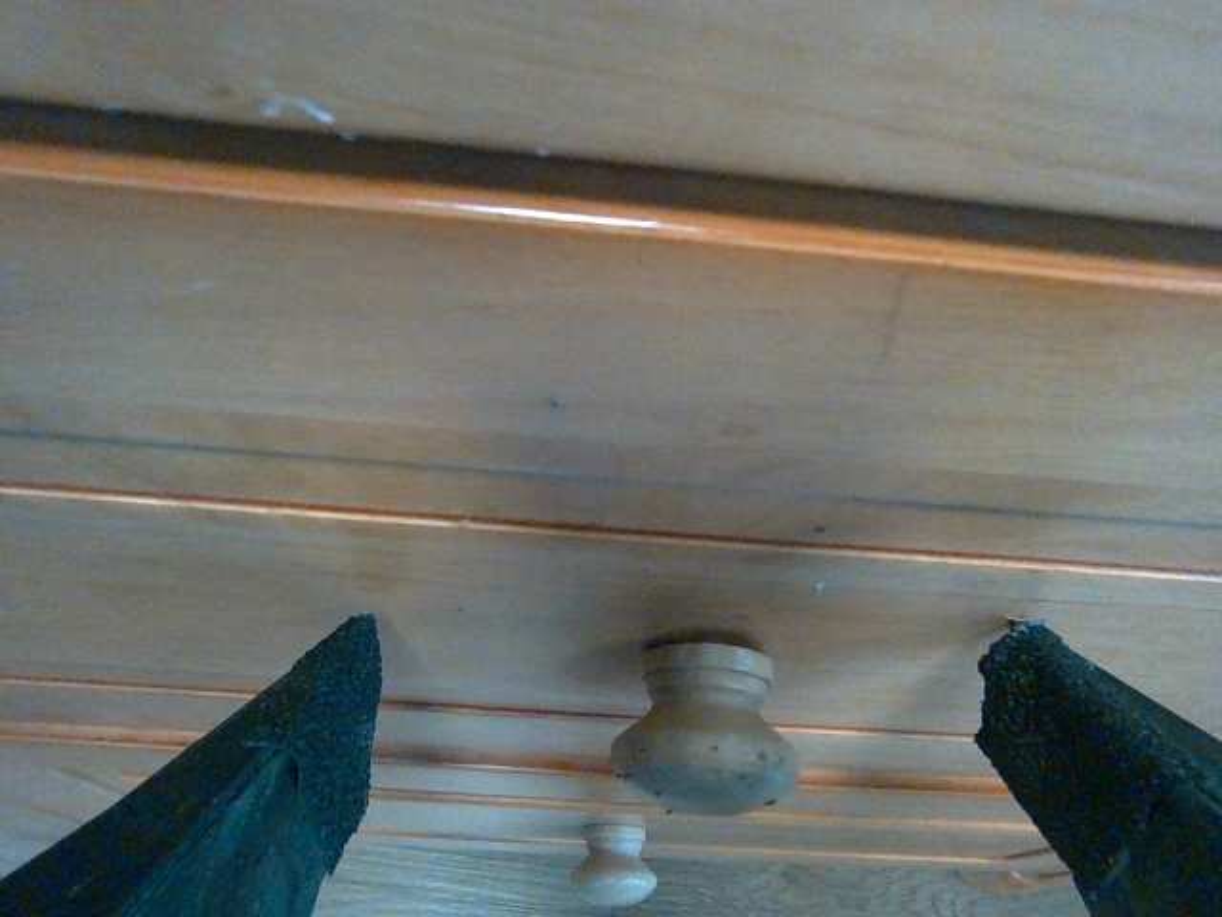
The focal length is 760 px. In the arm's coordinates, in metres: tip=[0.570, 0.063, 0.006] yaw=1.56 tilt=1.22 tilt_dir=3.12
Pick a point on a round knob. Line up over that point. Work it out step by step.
Round knob: at (613, 877)
Going straight down, the gripper lands at: (671, 638)
Error right in the picture ≈ 0.001 m
Error up in the picture ≈ 0.001 m
Picture right, in the arm's axes = (cos(yaw), sin(yaw)) = (cos(1.56), sin(1.56)) = (0.011, 1.000)
Picture up, in the arm's axes = (-sin(yaw), cos(yaw)) = (-1.000, 0.011)
Move = error right × picture right + error up × picture up = 0.001 × (0.011, 1.000) + 0.001 × (-1.000, 0.011) = (-0.001, 0.001) m
Goal = tip + move = (0.570, 0.063) + (-0.001, 0.001) = (0.569, 0.064) m
Distance to move = √((-0.001)² + 0.001²) = 0.001 m
Already lined up (within 0.02 m)? 0.001 < 0.02, so yes
